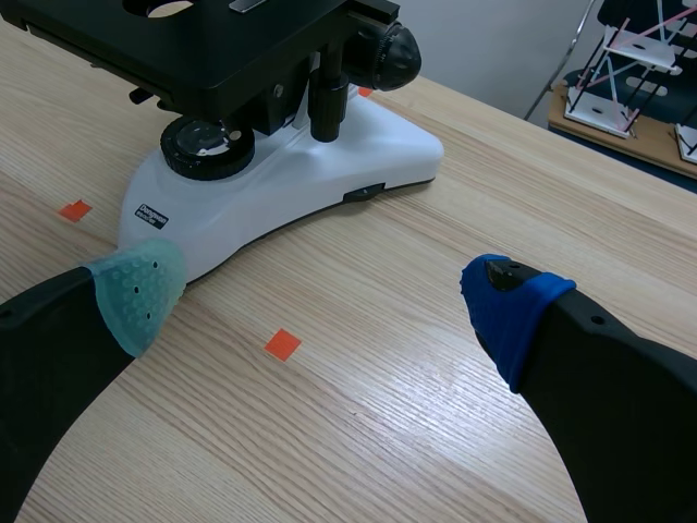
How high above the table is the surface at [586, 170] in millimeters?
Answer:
0
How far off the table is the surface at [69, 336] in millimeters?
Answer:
206
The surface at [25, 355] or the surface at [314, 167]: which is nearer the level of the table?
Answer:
surface at [314, 167]
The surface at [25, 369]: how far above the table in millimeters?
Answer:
211
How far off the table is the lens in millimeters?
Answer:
294
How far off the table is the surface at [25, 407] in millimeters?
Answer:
206
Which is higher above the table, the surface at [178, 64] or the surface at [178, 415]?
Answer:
surface at [178, 64]
